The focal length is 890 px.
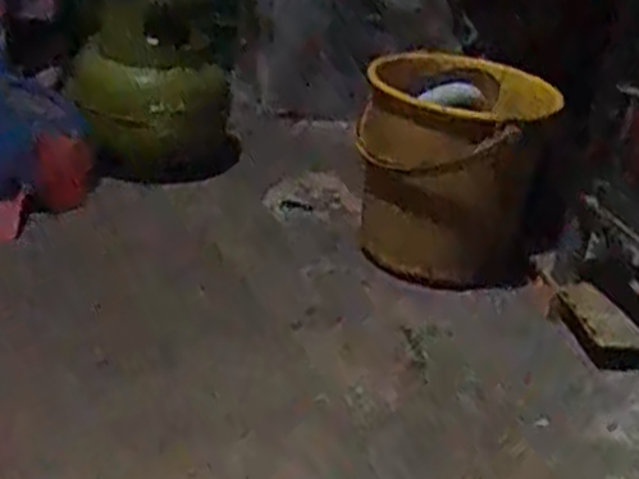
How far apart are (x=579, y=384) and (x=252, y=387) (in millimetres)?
403

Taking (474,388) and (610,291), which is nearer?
(474,388)

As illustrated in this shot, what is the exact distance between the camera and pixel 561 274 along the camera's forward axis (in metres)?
1.21

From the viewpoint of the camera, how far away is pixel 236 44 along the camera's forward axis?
1.65m

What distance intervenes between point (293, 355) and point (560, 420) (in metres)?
0.35

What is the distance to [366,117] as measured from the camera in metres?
1.19

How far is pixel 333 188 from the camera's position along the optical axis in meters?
1.40

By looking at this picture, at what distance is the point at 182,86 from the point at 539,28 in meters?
0.51

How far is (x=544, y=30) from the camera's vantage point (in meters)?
1.26

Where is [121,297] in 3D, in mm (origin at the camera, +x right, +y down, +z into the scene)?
(-313, 92, 1412)

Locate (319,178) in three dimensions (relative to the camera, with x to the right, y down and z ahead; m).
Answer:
(0.000, -0.094, 1.377)

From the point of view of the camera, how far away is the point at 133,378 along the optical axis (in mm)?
1064

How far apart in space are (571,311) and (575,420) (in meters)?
0.18

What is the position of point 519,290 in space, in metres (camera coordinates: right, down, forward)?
(0.276, 0.070, 1.226)

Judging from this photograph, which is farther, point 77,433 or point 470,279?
point 470,279

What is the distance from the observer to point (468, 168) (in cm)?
114.5

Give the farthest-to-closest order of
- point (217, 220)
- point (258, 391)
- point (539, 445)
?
point (217, 220), point (258, 391), point (539, 445)

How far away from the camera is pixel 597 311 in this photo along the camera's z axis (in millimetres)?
1125

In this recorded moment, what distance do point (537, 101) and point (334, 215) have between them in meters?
0.35

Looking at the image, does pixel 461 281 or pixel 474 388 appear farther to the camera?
pixel 461 281

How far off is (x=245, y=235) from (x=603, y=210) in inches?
19.51

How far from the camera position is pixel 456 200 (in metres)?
1.17

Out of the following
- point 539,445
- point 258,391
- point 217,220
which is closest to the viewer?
point 539,445
